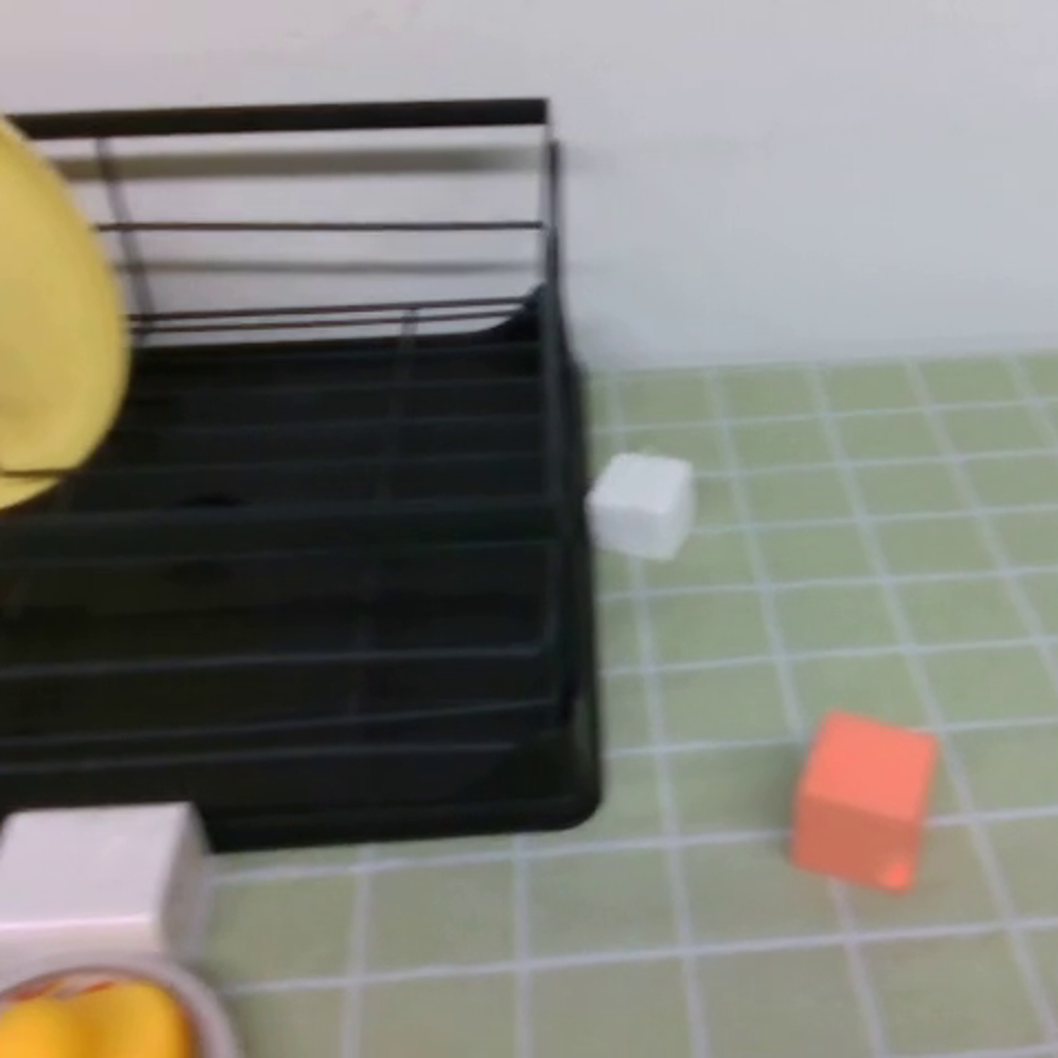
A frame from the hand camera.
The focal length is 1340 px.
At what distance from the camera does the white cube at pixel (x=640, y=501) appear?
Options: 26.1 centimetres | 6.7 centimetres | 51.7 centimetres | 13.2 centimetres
51.7 centimetres
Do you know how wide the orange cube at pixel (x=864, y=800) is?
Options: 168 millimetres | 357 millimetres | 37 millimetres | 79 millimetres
37 millimetres
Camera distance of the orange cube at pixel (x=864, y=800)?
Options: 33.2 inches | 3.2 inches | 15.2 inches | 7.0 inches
15.2 inches
